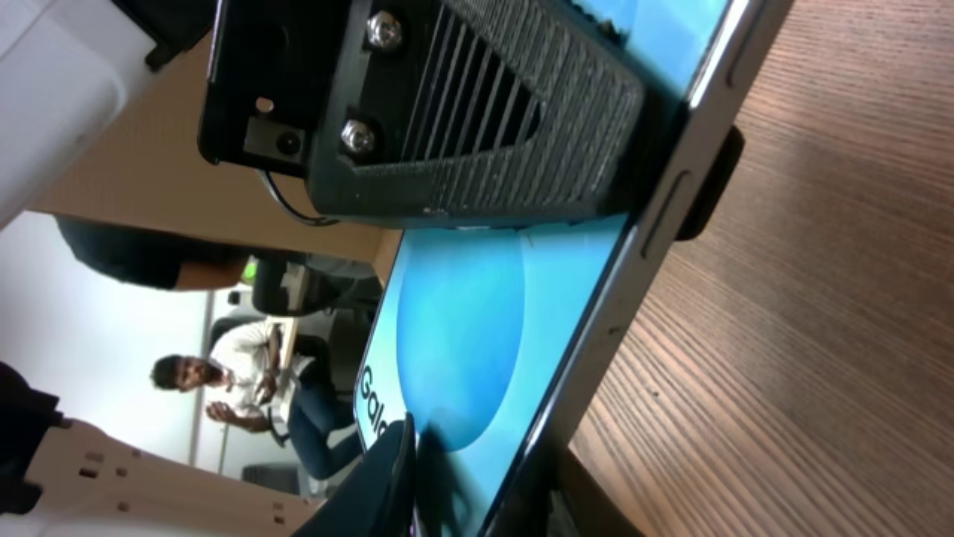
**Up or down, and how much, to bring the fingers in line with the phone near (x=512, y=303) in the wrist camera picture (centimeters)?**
Up 3.3 cm

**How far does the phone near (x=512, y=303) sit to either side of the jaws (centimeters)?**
Right 0.7 cm

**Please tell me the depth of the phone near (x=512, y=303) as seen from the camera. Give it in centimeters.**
About 7.9 cm

